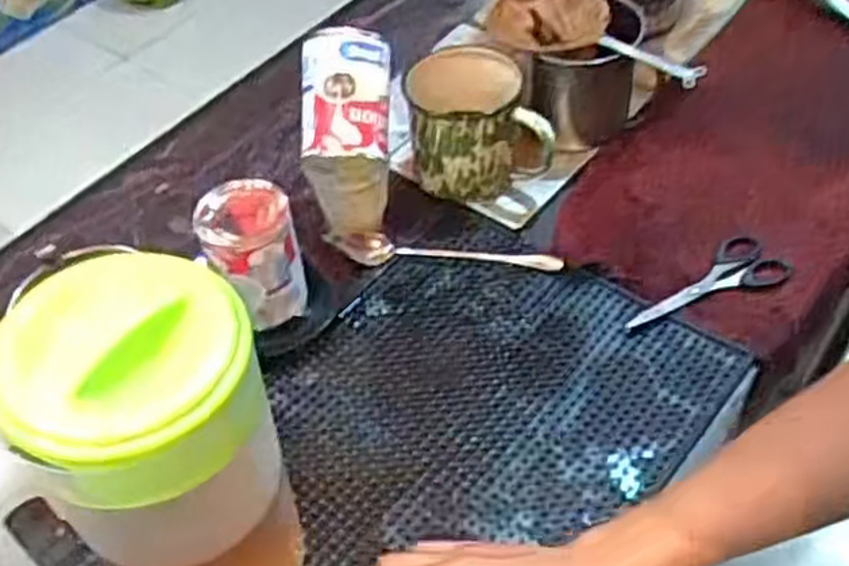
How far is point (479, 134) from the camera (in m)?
0.776
